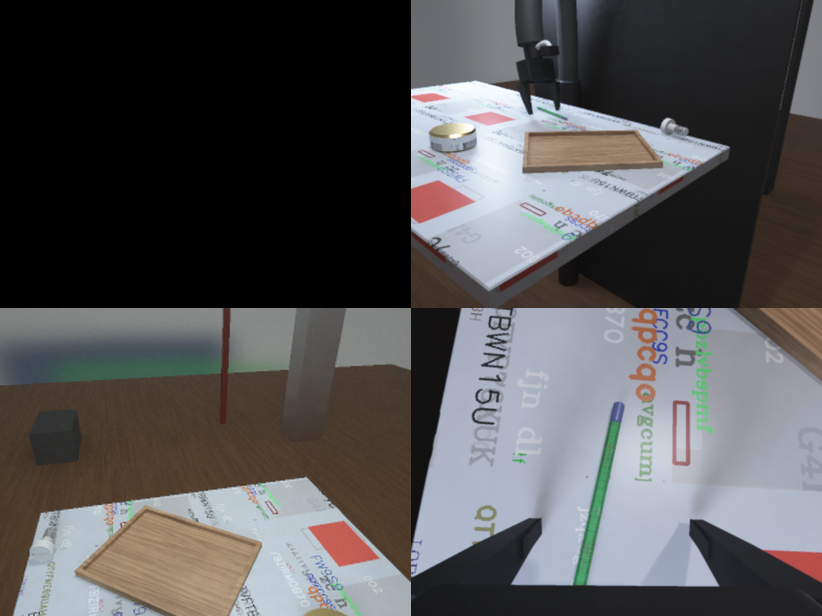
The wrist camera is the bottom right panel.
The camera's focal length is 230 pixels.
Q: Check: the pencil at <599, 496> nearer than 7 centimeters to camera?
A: no
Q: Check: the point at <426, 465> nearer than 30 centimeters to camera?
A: no
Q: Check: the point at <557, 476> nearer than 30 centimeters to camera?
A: yes
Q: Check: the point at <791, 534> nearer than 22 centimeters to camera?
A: yes
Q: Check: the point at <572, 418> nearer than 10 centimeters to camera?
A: no
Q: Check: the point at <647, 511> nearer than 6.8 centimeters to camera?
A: no
